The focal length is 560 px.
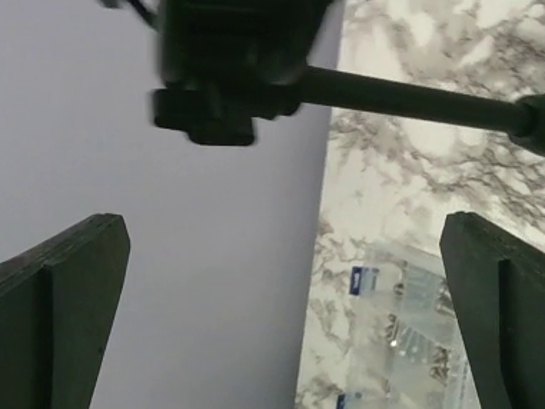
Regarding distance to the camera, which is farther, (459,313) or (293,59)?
(459,313)

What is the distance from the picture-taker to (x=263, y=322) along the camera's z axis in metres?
0.726

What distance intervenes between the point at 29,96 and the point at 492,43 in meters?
0.465

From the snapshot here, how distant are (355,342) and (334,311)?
3.26 inches

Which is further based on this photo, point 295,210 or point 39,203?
point 295,210

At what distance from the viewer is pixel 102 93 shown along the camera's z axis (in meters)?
0.622

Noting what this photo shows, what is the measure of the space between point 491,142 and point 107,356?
48.5 cm

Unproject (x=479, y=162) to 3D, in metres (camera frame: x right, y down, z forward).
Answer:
(0.162, -0.033, 0.427)

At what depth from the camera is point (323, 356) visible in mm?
642

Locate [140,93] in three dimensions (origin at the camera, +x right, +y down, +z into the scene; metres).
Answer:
(-0.148, -0.126, 0.636)

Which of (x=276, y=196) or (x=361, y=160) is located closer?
(x=361, y=160)

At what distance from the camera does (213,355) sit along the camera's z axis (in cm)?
70.9

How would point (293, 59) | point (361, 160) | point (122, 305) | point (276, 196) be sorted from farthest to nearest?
point (276, 196), point (122, 305), point (361, 160), point (293, 59)

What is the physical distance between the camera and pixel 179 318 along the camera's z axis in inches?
27.11

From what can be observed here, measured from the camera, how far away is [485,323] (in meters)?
0.117

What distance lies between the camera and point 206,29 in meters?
0.101

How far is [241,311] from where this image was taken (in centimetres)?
71.3

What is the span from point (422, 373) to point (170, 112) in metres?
0.384

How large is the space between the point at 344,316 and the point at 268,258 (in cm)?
14.5

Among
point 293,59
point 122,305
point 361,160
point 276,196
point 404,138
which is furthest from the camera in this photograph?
point 276,196

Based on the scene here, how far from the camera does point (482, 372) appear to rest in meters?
0.121

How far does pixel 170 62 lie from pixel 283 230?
24.35 inches

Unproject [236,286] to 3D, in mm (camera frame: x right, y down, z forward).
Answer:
(-43, 100, 706)
